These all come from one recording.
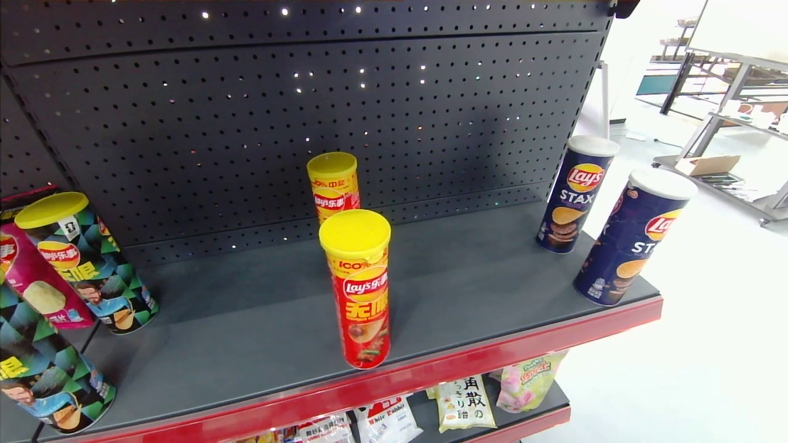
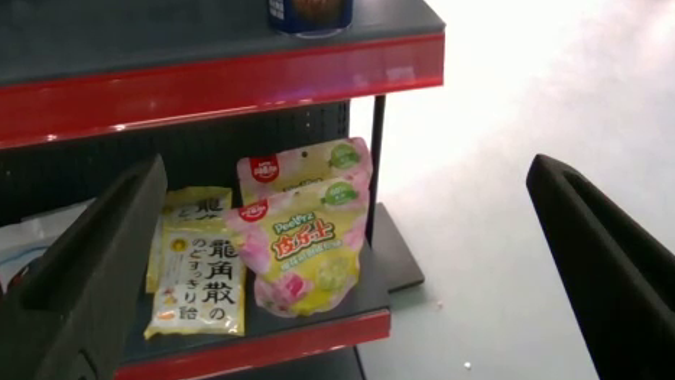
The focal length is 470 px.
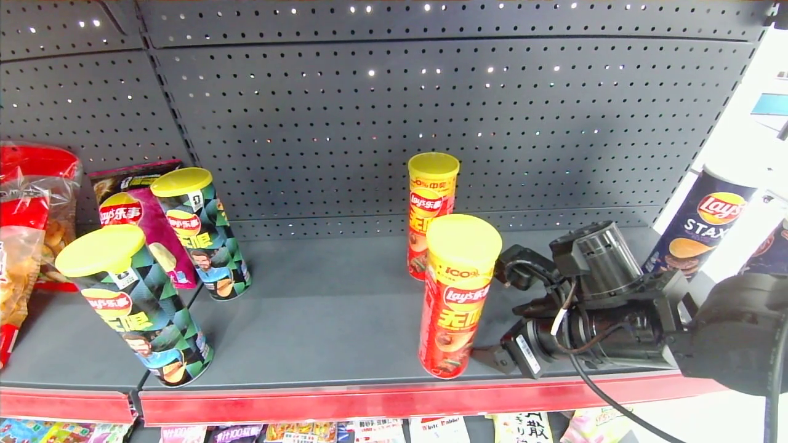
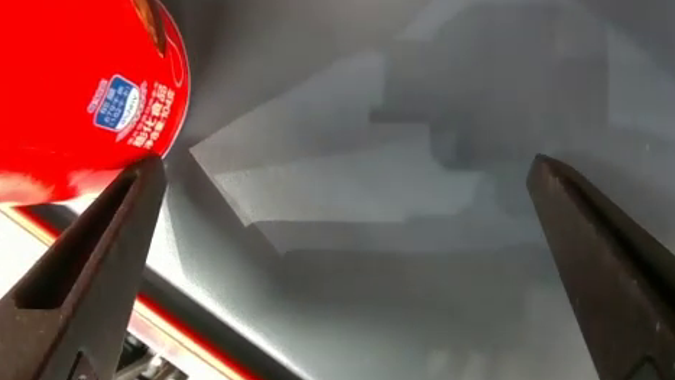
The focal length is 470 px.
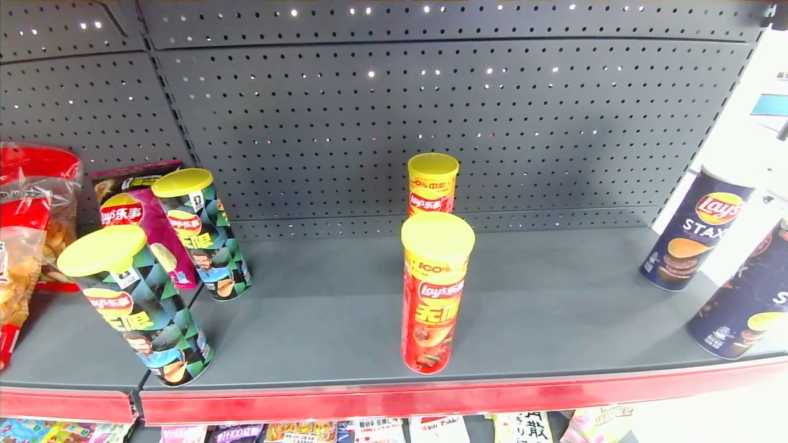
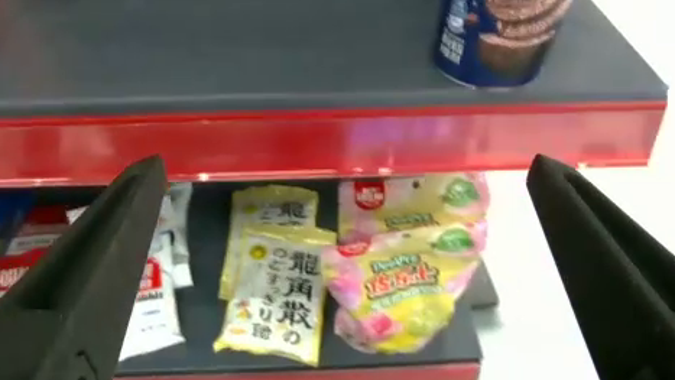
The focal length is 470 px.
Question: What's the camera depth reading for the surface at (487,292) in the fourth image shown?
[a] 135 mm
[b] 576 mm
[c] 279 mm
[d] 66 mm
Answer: a

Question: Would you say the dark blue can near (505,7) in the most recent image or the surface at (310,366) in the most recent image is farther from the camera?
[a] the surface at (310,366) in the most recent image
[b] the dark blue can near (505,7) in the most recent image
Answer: a

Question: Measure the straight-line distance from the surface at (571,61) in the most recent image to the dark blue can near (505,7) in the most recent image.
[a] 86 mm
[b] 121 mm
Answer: a

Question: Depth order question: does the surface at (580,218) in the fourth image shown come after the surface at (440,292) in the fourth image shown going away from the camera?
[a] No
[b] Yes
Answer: a

